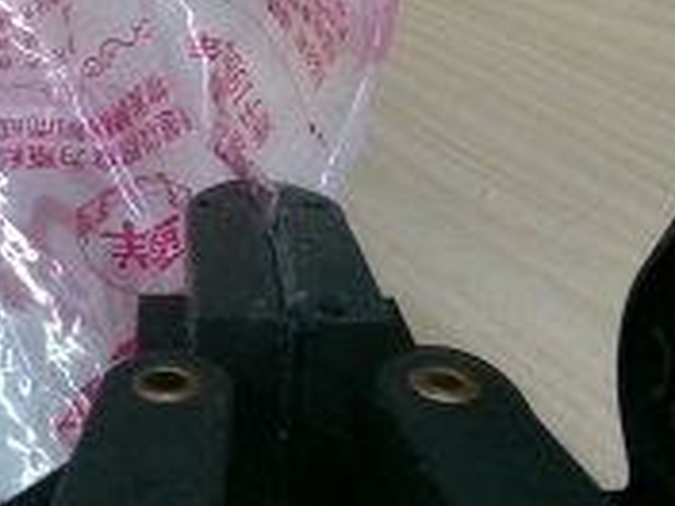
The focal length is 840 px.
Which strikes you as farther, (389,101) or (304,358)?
(389,101)

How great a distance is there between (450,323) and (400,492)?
0.180 m

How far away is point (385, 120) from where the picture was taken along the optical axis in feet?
0.949

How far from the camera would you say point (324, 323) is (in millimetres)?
81

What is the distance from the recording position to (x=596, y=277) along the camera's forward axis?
0.254m

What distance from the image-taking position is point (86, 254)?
125mm

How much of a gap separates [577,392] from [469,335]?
30 mm

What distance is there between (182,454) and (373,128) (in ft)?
0.762

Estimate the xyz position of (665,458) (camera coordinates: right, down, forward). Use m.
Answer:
(0.035, 0.022, 0.099)

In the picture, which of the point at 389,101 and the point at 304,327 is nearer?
the point at 304,327

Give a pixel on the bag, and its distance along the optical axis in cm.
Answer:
(101, 28), 14.1 cm

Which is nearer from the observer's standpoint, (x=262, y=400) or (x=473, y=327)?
(x=262, y=400)

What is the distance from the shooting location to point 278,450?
8.3cm

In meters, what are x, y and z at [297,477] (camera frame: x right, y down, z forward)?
(-0.004, 0.022, 0.083)

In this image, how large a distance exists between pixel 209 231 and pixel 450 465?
0.042 m

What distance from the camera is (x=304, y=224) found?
0.099 m

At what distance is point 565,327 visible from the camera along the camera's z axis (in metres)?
0.246

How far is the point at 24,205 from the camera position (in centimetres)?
12.8
